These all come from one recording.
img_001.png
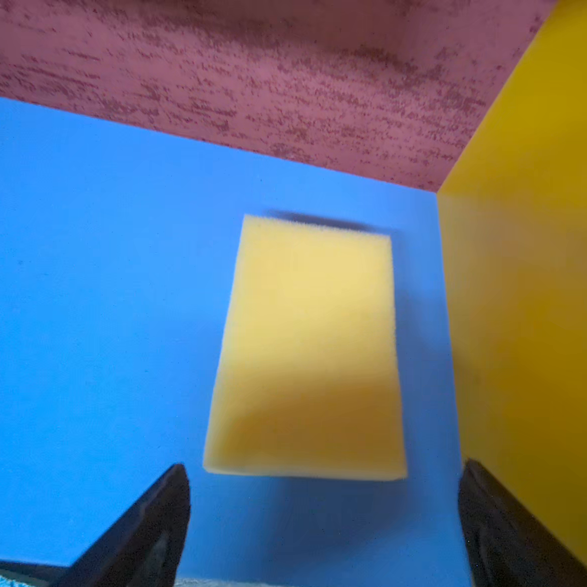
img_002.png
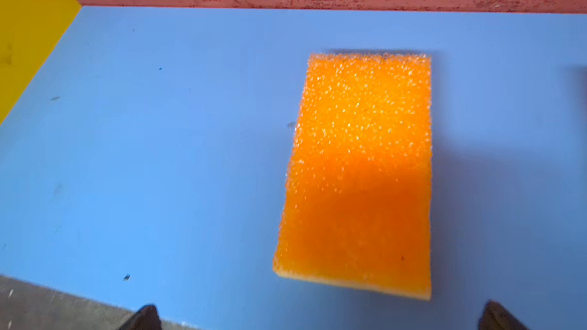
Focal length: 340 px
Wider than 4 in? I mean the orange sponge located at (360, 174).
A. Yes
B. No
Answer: B
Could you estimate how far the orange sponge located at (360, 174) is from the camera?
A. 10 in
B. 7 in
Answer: B
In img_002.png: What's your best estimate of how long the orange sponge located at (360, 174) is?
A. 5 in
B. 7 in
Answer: A
